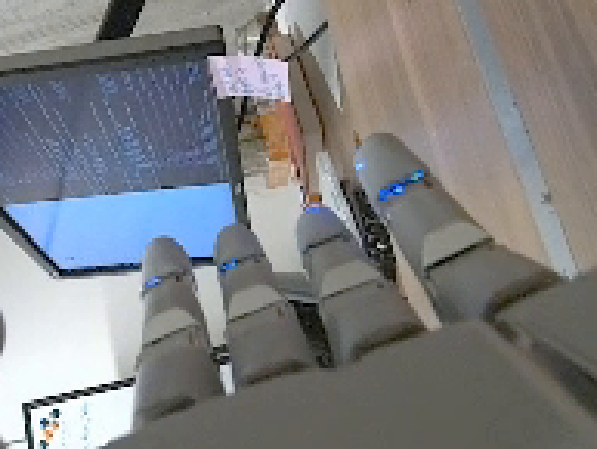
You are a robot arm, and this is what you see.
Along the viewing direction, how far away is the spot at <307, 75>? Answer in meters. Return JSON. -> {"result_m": 1.00}
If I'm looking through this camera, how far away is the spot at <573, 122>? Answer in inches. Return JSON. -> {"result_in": 9}
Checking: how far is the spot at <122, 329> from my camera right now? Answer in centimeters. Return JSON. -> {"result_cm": 234}
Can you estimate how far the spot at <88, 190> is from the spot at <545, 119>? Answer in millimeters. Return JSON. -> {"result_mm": 728}
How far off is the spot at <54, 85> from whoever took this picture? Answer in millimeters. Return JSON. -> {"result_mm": 655}
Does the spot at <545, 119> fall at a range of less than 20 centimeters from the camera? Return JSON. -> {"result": false}
